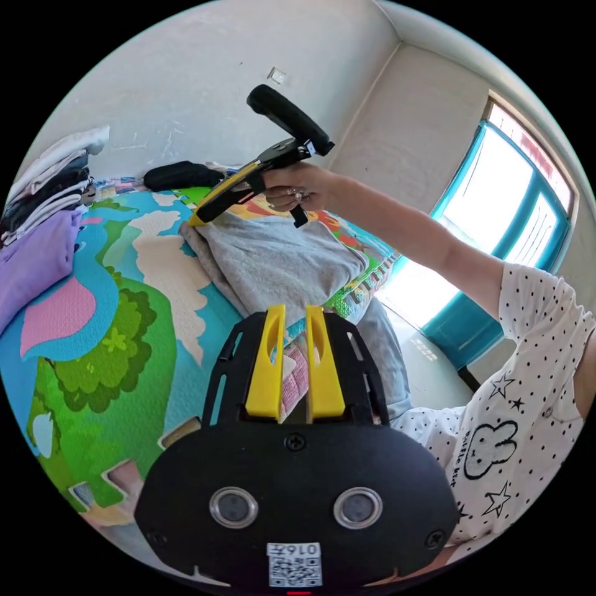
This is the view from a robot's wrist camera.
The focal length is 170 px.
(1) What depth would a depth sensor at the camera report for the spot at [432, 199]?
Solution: 1157 mm
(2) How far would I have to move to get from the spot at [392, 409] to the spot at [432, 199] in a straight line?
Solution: 1762 mm
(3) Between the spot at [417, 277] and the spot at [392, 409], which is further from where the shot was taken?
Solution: The spot at [417, 277]
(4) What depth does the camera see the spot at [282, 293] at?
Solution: 241 mm
